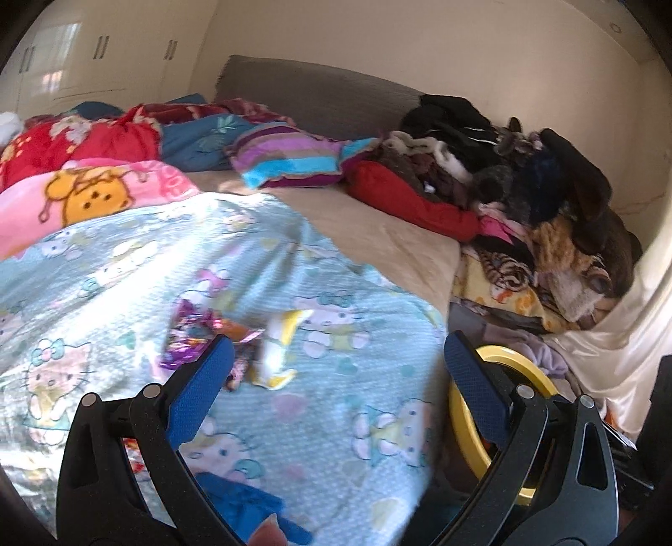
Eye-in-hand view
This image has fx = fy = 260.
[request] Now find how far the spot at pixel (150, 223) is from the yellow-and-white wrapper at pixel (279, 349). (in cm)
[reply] 33.8 centimeters
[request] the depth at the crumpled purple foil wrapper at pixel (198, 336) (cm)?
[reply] 23.7 centimeters
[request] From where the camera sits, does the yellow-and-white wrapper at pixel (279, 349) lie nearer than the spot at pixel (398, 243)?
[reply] yep
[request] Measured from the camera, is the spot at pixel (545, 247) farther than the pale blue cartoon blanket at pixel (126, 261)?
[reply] yep
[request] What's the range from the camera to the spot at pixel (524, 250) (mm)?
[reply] 782 millimeters
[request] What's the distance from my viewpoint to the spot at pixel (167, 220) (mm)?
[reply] 393 millimeters
